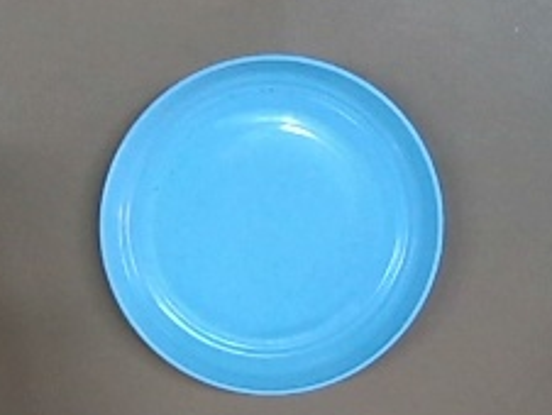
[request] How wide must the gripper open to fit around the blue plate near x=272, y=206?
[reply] The real-world width of the blue plate near x=272, y=206 is close to 20.0 centimetres.
